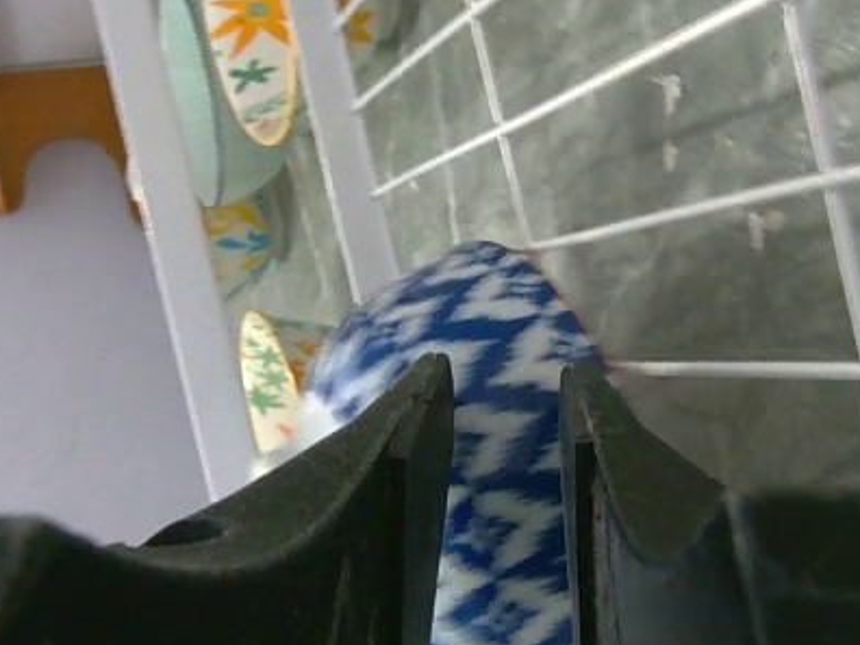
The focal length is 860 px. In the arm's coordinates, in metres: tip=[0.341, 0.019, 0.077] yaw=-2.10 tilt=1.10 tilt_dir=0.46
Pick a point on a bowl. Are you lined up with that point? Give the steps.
Bowl: at (470, 315)
Going straight down, the gripper lands at: (546, 359)
Gap right in the image ~ -0.019 m
Gap up in the image ~ 0.003 m
Image right, in the arm's axes = (cos(yaw), sin(yaw)) = (cos(-2.10), sin(-2.10)) = (-0.505, -0.863)
Image up, in the arm's axes = (-sin(yaw), cos(yaw)) = (0.863, -0.505)
Move = gap right * image right + gap up * image up = -0.019 * (-0.505, -0.863) + 0.003 * (0.863, -0.505) = (0.012, 0.015) m
Goal = tip + move = (0.341, 0.019) + (0.012, 0.015) = (0.353, 0.034) m
Distance to move = sqrt(0.012**2 + 0.015**2) = 0.019 m
Lined up (within 0.02 m)? 0.019 < 0.02, so yes
